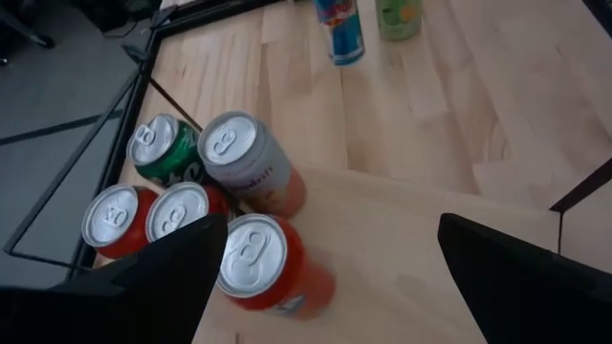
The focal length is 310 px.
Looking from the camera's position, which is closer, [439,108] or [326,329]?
[326,329]

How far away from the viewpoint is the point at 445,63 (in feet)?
1.43

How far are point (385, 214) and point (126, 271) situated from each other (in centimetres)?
28.6

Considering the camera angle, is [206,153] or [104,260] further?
[104,260]

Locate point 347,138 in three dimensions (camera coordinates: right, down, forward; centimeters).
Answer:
(5.4, -5.1, 42.6)

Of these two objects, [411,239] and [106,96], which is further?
[106,96]

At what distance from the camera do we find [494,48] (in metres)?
0.42

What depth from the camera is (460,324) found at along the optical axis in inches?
10.18

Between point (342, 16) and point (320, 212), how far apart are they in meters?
0.25

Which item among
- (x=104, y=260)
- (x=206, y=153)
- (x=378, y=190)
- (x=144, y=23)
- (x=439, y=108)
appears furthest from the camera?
(x=144, y=23)

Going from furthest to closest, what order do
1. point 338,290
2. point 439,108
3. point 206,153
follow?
point 439,108, point 338,290, point 206,153

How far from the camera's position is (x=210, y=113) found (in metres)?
0.54

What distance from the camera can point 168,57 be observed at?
0.66m

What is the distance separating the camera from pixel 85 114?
2.30 metres

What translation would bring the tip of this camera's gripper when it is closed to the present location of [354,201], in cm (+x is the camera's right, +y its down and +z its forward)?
(4.0, 1.0, 23.0)

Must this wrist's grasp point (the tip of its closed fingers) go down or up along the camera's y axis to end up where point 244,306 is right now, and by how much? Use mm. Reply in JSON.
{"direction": "down", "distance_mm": 65}

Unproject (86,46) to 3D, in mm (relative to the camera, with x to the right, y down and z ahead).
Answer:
(-2056, -1195, 2841)

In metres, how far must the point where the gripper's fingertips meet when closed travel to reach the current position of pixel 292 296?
0.12

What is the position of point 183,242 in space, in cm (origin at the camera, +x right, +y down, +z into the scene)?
(-3.2, 1.7, 7.9)

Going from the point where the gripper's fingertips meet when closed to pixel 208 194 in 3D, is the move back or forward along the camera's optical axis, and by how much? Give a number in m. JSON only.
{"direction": "forward", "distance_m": 0.132}

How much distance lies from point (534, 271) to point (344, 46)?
413 millimetres

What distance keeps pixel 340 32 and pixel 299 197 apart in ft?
0.76

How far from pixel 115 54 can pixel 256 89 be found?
2733 millimetres

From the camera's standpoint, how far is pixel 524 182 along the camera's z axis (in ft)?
1.08

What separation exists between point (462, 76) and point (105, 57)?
3072 millimetres

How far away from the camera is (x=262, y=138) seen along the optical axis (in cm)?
26.4

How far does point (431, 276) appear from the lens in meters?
0.28
